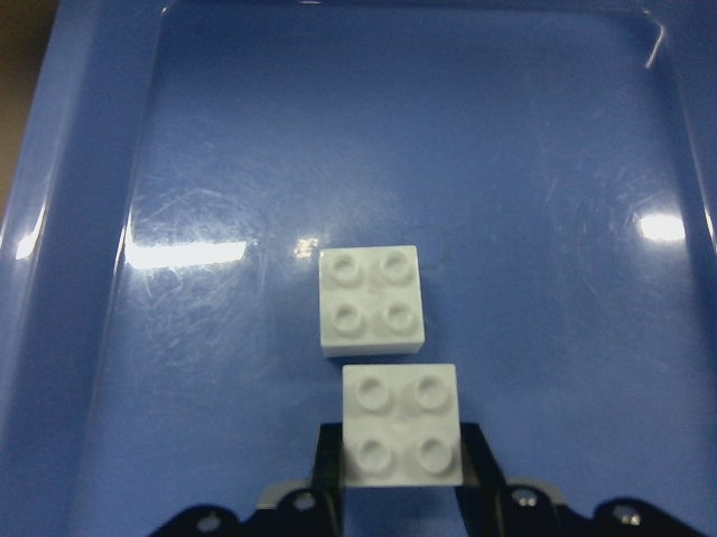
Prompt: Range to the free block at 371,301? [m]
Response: About 0.160m

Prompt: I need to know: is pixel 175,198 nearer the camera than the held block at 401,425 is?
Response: No

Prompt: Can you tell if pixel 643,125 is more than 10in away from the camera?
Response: No

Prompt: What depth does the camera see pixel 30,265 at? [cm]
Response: About 15.5cm

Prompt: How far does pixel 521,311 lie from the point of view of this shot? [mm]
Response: About 181mm

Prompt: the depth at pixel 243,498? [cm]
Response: About 16.0cm

